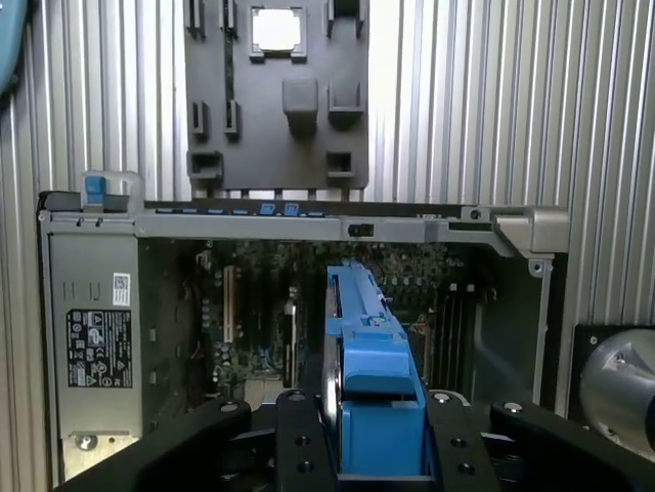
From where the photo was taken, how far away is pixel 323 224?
311 millimetres

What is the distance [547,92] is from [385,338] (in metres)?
0.476

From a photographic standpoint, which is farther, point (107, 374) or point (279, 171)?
point (279, 171)

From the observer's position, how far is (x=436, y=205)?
471 millimetres

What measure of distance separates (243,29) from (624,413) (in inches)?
24.17

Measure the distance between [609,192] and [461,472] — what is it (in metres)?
0.523

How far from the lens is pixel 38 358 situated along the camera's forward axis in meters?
0.477

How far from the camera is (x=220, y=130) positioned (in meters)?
0.457

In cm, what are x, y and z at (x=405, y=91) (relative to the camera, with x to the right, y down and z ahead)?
(8.9, -18.3, 46.4)

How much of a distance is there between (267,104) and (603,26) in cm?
40.1

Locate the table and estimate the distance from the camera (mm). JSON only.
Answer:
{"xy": [491, 103], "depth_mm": 469}

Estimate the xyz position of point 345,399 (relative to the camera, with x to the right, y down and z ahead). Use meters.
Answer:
(0.005, 0.040, 0.110)

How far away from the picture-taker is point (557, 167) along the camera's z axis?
0.480 meters

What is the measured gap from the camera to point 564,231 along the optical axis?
0.323 metres

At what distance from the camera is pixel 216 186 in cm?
46.5

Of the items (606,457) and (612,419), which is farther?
(612,419)

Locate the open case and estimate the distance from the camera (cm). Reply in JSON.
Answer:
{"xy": [308, 219], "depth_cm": 31.1}

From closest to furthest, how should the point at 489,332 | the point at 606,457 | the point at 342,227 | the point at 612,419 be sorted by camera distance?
1. the point at 606,457
2. the point at 342,227
3. the point at 489,332
4. the point at 612,419

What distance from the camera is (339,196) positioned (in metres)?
0.475
